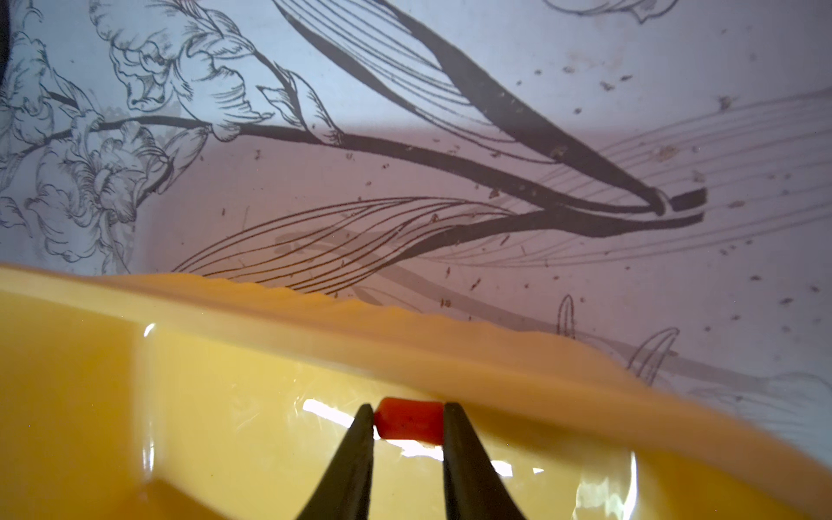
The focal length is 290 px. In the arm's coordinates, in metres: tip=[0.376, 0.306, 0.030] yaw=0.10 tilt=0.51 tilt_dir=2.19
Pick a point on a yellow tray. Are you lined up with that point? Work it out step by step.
Yellow tray: at (183, 388)
Going straight down, the gripper lands at: (410, 421)
Offset right in the picture ≈ -0.123 m
Offset up in the picture ≈ -0.014 m (measured in the arm's xy plane; from this camera angle, the point appears above the landing spot)
Picture right, in the arm's axes = (cos(yaw), sin(yaw)) = (cos(0.10), sin(0.10)) = (0.995, 0.100)
Picture up, in the arm's axes = (-sin(yaw), cos(yaw)) = (-0.100, 0.995)
Move = offset right * picture right + offset up * picture up = -0.123 * (0.995, 0.100) + (-0.014) * (-0.100, 0.995) = (-0.121, -0.026) m
New position = tip + move = (0.376, 0.306) + (-0.121, -0.026) = (0.255, 0.280) m
Length of the move = sqrt((-0.121)^2 + (-0.026)^2) = 0.124 m
Lined up (within 0.02 m)? 0.124 >= 0.02, so no
